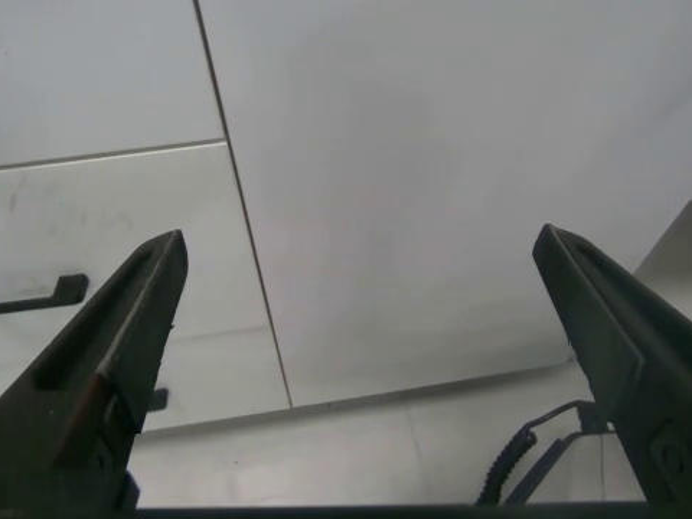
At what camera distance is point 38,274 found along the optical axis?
1.164 ft

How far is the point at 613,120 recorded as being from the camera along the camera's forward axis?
1.175 ft

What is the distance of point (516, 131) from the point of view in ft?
1.13

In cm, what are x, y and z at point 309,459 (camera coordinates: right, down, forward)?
(-5.7, 30.0, 70.3)

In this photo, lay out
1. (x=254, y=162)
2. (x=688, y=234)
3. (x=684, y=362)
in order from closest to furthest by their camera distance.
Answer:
(x=684, y=362) < (x=254, y=162) < (x=688, y=234)

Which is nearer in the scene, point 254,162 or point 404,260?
point 254,162

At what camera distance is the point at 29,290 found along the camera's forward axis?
1.200 ft

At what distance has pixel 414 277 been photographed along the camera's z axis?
46.0 centimetres

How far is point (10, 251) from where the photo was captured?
0.33m

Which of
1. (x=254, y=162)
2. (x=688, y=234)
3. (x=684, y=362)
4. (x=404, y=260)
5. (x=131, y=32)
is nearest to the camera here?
(x=684, y=362)

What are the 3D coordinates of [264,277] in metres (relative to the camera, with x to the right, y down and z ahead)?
(-0.072, 0.016, 0.411)

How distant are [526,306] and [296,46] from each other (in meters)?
0.42

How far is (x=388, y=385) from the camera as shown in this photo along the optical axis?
65.4 centimetres

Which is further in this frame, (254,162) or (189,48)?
(254,162)

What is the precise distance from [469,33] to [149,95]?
0.617 ft

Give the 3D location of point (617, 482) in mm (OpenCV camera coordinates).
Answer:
(399, 328, 699)

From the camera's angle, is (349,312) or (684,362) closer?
(684,362)

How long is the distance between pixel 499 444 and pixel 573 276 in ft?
2.29

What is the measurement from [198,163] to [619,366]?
10.74 inches

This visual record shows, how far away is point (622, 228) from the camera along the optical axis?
0.48m

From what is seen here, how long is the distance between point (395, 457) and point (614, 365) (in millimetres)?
672

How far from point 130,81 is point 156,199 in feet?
0.29

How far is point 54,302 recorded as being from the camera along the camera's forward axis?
1.154 ft
